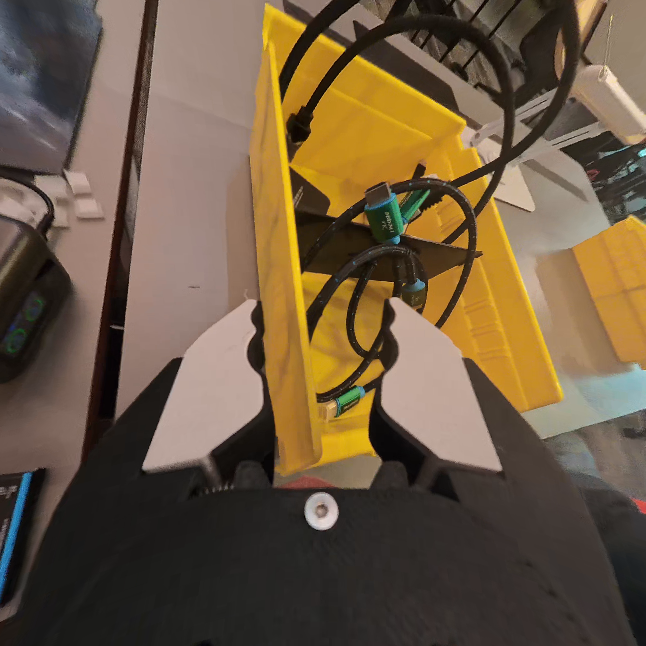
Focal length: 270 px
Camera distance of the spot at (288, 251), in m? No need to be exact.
roughly 0.14 meters
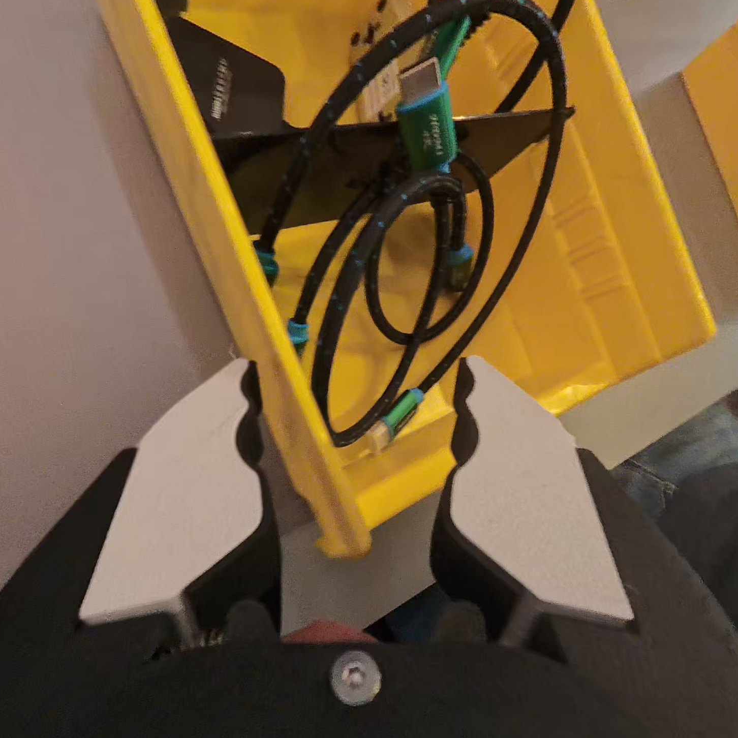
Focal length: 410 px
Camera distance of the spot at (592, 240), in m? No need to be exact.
roughly 0.24 meters
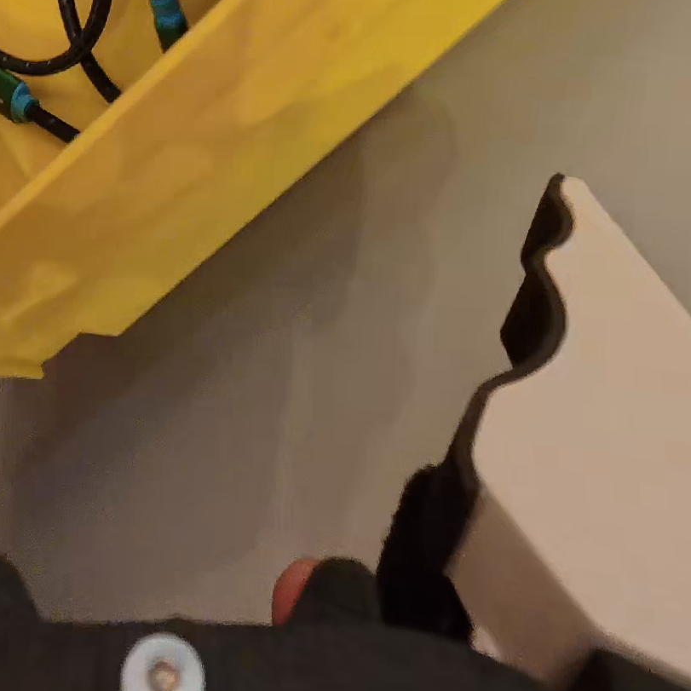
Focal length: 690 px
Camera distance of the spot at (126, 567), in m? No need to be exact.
roughly 0.22 meters
